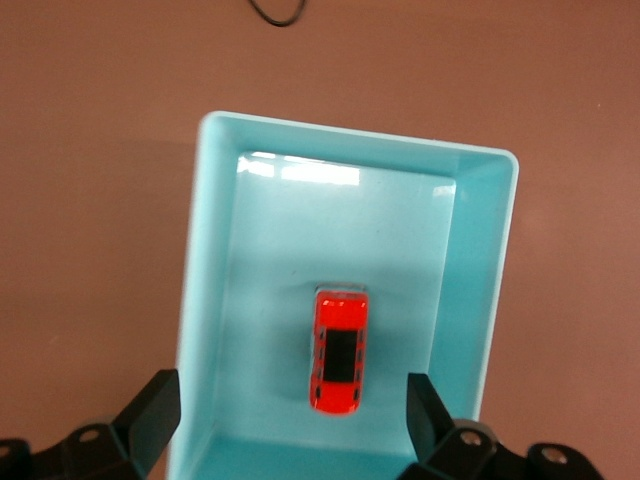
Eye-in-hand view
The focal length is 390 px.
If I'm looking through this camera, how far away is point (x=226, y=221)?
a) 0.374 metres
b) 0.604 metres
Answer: a
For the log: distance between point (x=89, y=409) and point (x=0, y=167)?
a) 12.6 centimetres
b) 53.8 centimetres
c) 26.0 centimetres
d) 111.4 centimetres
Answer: c
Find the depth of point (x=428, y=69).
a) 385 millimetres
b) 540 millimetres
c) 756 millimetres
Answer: a
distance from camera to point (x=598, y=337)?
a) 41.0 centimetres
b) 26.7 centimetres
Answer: a
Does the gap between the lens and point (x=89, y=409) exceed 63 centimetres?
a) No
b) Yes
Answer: a
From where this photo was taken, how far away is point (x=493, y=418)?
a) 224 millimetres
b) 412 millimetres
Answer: b
